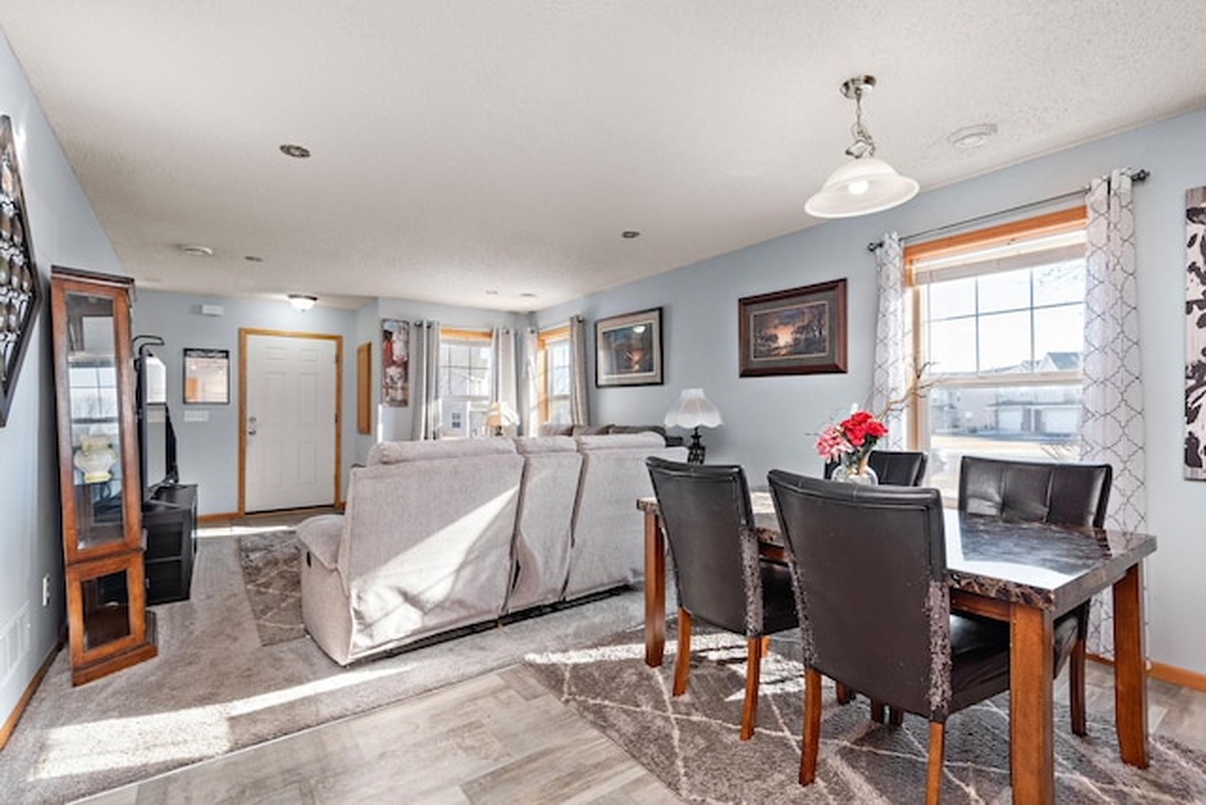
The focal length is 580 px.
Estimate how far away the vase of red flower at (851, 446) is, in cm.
216.4
